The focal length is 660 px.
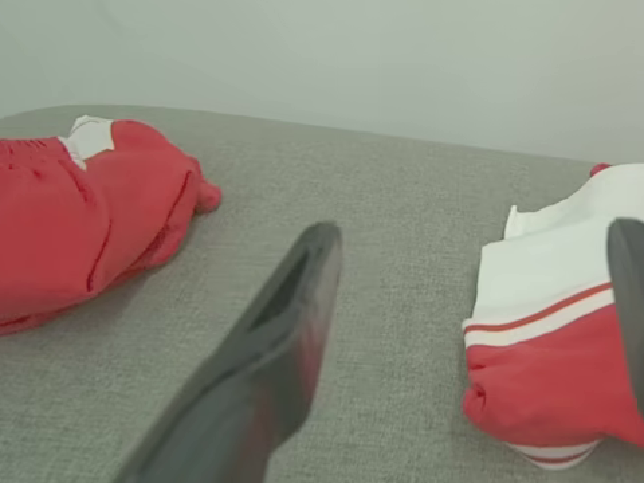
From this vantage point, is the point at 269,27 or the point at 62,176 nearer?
the point at 62,176

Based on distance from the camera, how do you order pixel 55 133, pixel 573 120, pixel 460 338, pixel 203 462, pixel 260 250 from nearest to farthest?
pixel 203 462
pixel 460 338
pixel 260 250
pixel 55 133
pixel 573 120

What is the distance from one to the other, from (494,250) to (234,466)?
0.819 ft

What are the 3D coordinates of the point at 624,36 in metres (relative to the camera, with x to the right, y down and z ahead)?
(0.276, -0.190, 0.553)

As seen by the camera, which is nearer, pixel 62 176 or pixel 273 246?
pixel 62 176

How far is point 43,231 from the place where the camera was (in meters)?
0.27

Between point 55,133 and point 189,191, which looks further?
point 55,133

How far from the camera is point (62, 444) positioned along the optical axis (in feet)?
0.81

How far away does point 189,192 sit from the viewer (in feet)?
1.13

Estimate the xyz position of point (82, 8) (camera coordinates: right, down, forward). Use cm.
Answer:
(-21.6, -21.6, 65.2)

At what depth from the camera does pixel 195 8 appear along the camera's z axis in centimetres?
62.9

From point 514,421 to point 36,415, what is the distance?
0.556ft

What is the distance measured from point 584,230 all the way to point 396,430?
13.1 centimetres

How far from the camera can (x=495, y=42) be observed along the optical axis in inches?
22.91

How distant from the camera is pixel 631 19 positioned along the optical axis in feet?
1.78

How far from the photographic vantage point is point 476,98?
610 millimetres

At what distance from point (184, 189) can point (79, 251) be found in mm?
82

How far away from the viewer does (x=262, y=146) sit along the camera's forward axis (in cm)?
44.9

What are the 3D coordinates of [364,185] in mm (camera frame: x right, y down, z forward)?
(27, -34, 399)

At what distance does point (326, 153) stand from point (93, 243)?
198mm

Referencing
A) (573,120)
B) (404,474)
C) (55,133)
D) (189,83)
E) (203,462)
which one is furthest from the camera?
(189,83)

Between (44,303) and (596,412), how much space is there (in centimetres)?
20.0

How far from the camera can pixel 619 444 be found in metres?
0.23
